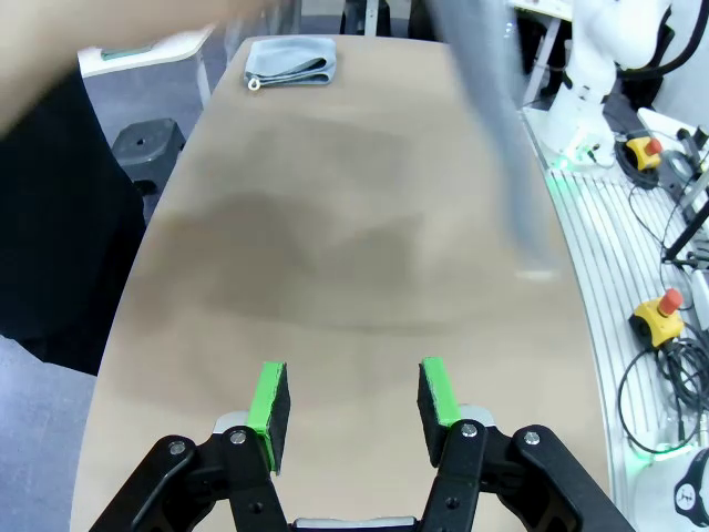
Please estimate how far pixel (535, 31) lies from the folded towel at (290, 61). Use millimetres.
2015 millimetres.
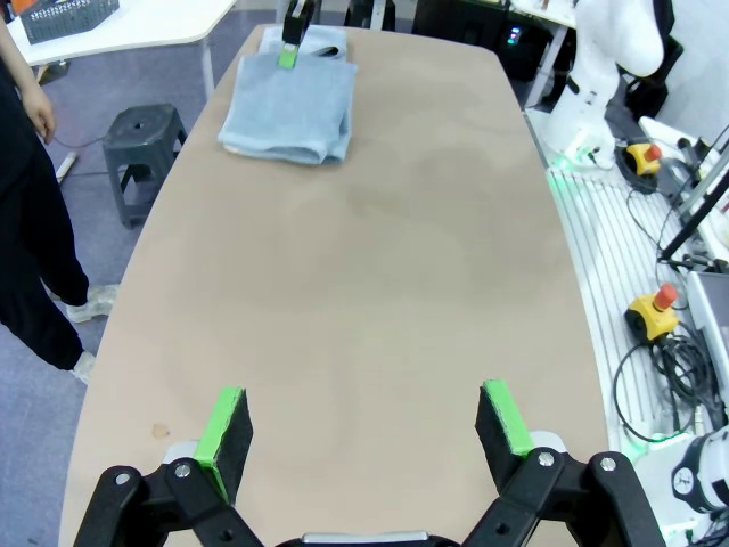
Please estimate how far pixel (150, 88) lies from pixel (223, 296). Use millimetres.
2403 millimetres.
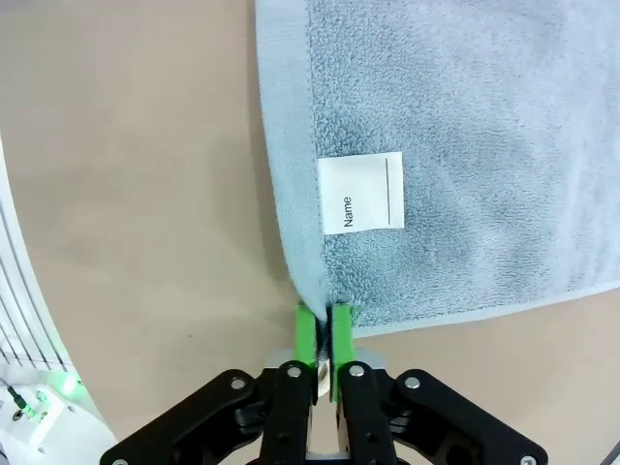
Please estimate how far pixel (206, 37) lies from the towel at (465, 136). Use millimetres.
108 millimetres.
